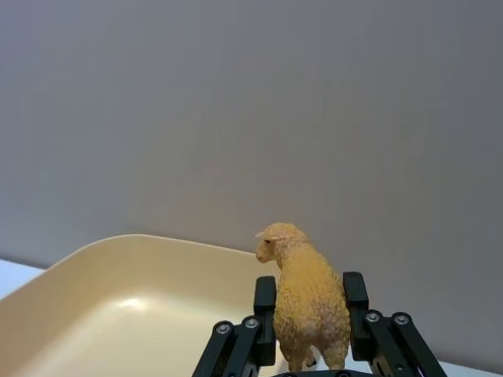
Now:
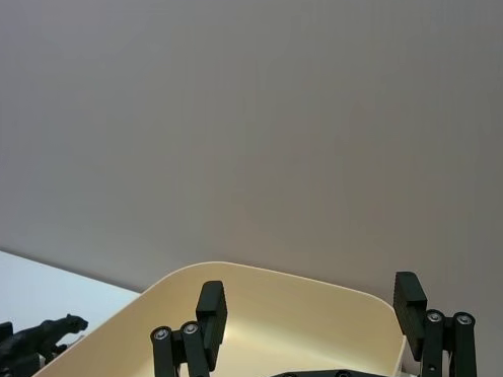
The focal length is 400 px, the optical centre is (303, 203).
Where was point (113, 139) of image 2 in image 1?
[20, 108]
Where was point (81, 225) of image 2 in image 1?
out of view
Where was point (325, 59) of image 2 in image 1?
[238, 35]
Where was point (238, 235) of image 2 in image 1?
[156, 207]
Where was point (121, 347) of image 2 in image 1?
[29, 319]
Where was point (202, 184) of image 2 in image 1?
[118, 156]
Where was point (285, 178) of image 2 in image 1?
[201, 150]
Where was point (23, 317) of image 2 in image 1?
out of view
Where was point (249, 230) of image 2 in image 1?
[167, 202]
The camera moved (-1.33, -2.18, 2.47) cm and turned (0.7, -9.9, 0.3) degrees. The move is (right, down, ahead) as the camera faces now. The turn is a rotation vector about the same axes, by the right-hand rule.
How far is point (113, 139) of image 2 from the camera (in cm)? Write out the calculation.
In image 1: (20, 108)
Lens distortion: small
Without the rotation = (20, 108) rotated by (-0.7, 9.9, -0.3) degrees = (113, 123)
Parallax in y = 123 - 139 = -16 px
Pixels from centre = 123 - 203 = -80 px
Depth = (focal length * move down - pixels from centre * move ahead) / parallax = (400 * (-2.18) - (-80) * 2.47) / (-16) = (-872 - (-197.6)) / (-16) = -674.4 / (-16) = 42.1 cm
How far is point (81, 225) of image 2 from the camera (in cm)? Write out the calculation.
In image 1: out of view, so can't triangulate
Estimated depth ≈ 50.9 cm
